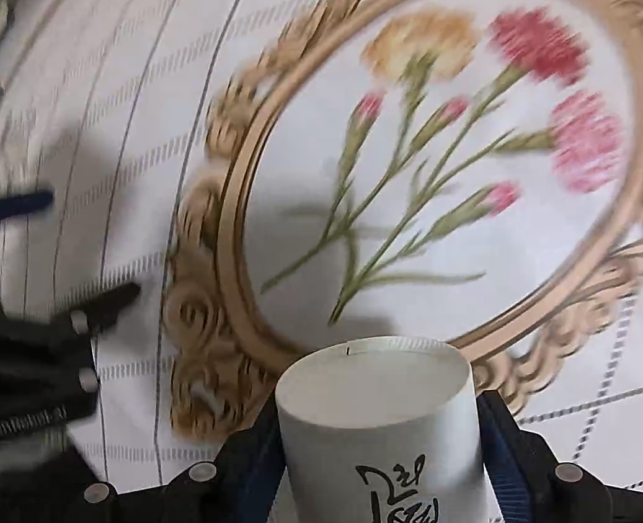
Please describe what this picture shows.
A gripper holds a white cup with black writing in front of an ornate frame containing a picture of flowers, all above a pale patterned cloth.
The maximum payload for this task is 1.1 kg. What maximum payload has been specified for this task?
The maximum payload specified for this task is 1.1 kg.
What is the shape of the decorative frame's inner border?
Rounded, like an oval
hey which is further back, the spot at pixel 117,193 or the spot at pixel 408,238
The spot at pixel 117,193
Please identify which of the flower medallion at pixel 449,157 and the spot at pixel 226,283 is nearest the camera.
The flower medallion at pixel 449,157
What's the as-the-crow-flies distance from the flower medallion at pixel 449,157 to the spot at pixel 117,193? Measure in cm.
21.3 centimetres
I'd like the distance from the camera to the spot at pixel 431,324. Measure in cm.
17.8 centimetres
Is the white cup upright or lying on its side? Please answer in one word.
Upright
